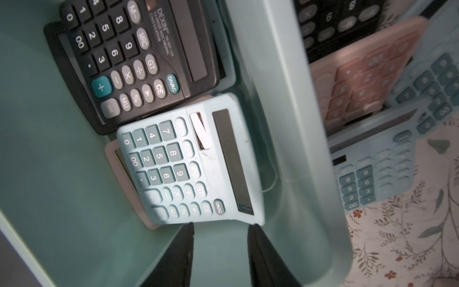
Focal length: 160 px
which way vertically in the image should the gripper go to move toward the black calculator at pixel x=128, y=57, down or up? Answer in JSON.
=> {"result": "up"}
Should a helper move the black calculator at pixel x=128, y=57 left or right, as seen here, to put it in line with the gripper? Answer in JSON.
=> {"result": "right"}
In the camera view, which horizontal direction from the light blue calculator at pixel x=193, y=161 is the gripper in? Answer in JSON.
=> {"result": "right"}
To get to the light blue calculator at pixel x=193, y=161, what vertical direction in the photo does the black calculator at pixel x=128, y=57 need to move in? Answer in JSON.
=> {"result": "down"}
